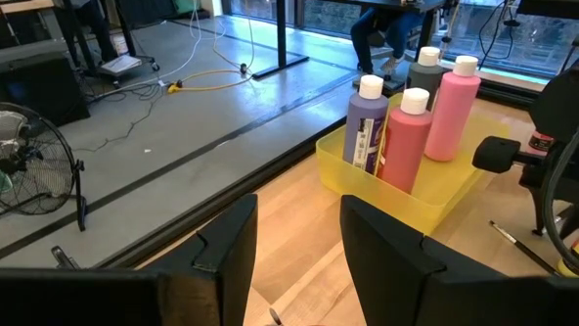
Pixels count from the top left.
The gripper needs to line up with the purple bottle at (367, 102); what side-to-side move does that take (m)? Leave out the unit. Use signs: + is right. +0.111
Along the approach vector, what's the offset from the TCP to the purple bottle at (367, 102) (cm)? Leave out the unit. 29.7
